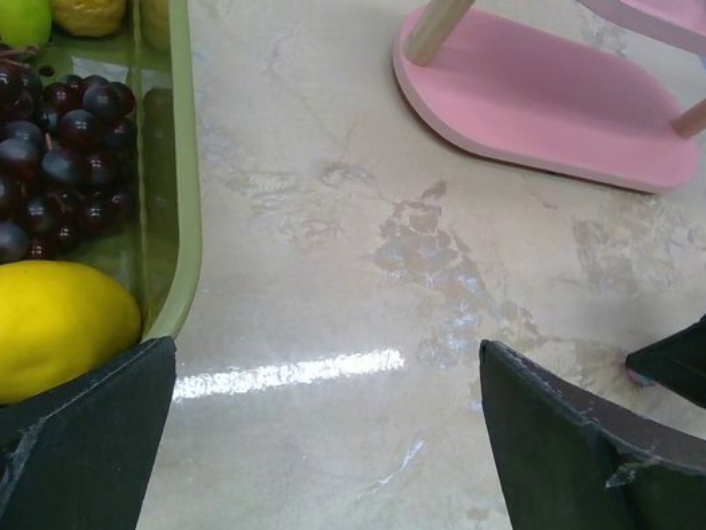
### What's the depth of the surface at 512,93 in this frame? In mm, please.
517 mm

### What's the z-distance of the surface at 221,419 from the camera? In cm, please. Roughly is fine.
33 cm

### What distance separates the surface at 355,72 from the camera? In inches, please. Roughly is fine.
19 in

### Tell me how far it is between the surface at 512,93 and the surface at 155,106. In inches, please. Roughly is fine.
15 in

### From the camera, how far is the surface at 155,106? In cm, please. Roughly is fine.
26 cm

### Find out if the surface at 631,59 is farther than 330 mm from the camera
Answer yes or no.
Yes

